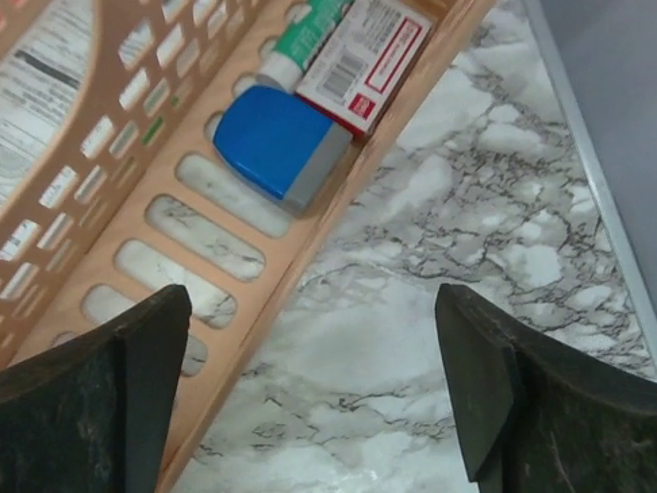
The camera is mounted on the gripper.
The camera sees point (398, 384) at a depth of 248 mm.
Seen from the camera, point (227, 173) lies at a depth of 248 mm.
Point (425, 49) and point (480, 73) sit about 41 mm from each other.
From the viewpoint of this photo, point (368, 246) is 255 mm away.
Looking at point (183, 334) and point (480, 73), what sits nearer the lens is point (183, 334).
